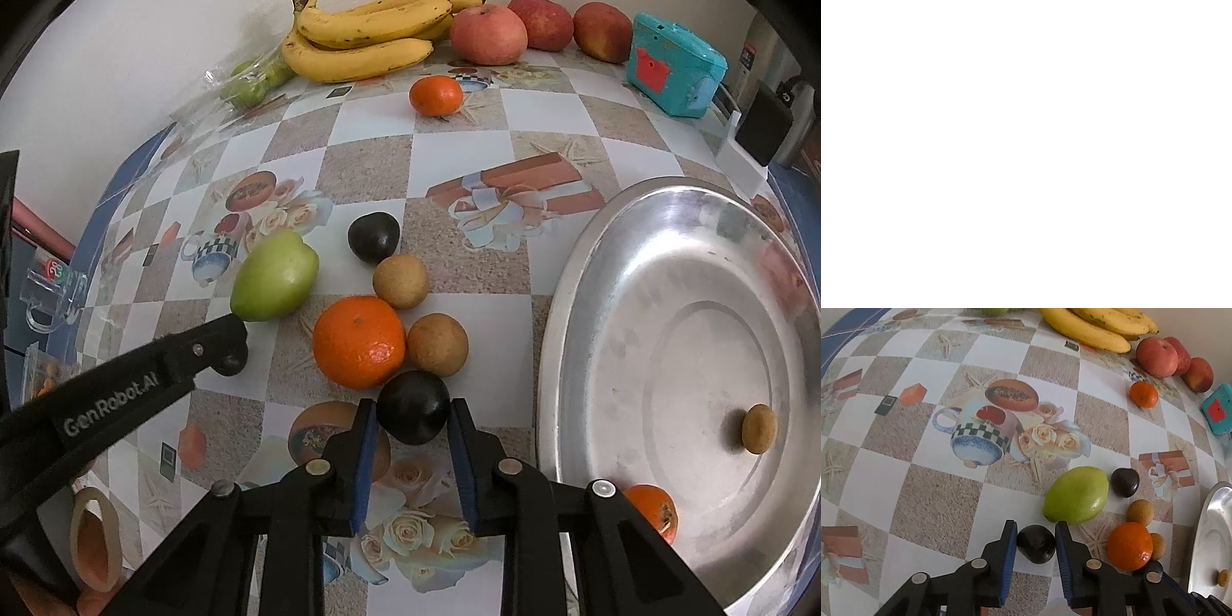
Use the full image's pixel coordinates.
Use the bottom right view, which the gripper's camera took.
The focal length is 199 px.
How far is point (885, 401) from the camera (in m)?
0.16
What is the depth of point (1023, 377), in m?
0.20
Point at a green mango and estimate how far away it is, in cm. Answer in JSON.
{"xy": [1075, 495], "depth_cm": 13.0}
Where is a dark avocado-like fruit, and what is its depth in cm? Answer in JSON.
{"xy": [1036, 544], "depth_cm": 11.9}
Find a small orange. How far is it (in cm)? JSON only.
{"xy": [1144, 393], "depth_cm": 19.6}
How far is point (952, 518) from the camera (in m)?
0.14
